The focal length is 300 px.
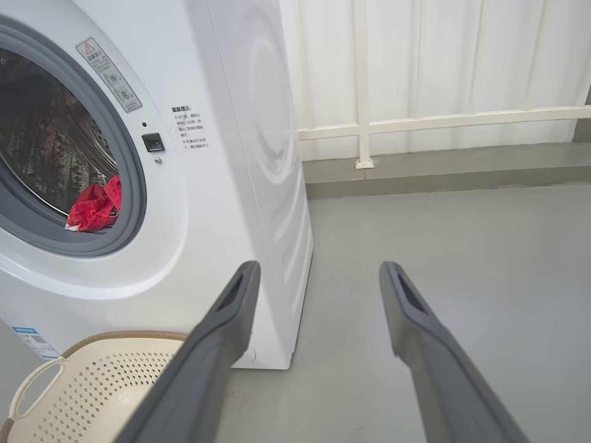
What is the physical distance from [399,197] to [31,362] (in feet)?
4.20

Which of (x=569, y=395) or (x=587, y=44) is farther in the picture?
(x=587, y=44)

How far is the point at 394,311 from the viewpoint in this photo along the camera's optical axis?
3.48 inches

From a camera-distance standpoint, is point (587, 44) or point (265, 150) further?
point (587, 44)

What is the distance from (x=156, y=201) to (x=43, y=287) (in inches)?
12.89

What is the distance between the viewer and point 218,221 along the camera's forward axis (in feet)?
1.38

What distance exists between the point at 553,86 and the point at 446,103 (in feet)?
1.28

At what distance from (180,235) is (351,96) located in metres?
1.08

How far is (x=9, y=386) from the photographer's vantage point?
2.280 ft

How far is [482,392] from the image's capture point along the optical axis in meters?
0.06

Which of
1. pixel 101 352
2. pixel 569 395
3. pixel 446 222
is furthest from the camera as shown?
pixel 446 222

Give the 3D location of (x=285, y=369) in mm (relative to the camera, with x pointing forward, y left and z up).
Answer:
(589, 22, -300)

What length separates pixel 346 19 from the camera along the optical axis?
3.848 feet

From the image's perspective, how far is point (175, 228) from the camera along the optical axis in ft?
1.50

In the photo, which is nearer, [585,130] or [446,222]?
[446,222]

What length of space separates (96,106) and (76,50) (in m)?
0.06

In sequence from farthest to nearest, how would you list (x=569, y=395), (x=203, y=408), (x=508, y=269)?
(x=508, y=269) > (x=569, y=395) > (x=203, y=408)

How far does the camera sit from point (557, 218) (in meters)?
0.92

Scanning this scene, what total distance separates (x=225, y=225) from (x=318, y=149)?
3.656 feet

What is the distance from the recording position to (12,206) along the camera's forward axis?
0.54 meters

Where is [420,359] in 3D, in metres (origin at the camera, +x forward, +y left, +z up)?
(0.071, -0.031, -0.034)

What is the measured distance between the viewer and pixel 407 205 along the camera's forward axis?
1.16m

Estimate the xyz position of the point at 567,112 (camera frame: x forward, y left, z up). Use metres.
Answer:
(1.102, -1.029, 0.418)
